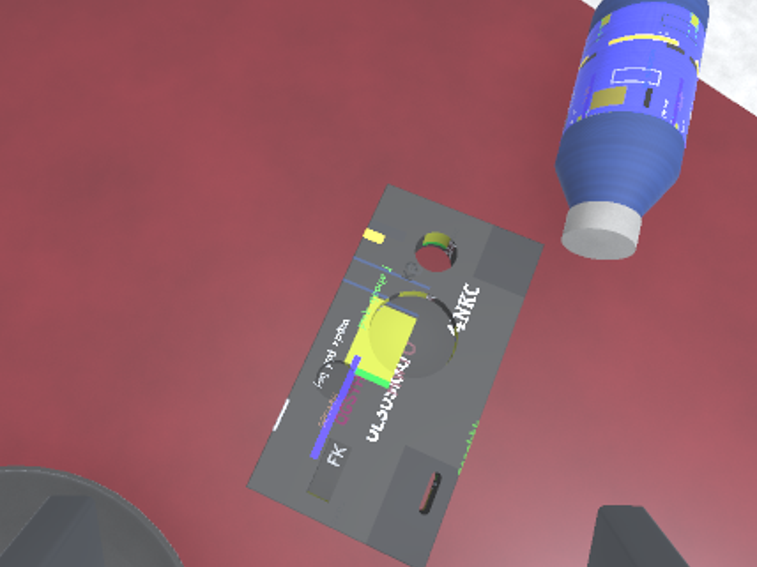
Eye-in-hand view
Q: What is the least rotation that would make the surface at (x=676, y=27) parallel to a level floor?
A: 9 degrees
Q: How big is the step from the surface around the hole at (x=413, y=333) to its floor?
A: 0.8 cm
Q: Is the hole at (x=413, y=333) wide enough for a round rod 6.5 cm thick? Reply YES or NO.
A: NO
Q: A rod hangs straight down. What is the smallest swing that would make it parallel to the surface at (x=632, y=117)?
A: 76 degrees
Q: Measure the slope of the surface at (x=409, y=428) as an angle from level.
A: 0 degrees
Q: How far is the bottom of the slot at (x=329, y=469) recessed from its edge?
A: 0.5 cm
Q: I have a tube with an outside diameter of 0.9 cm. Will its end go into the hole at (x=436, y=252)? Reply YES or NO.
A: YES
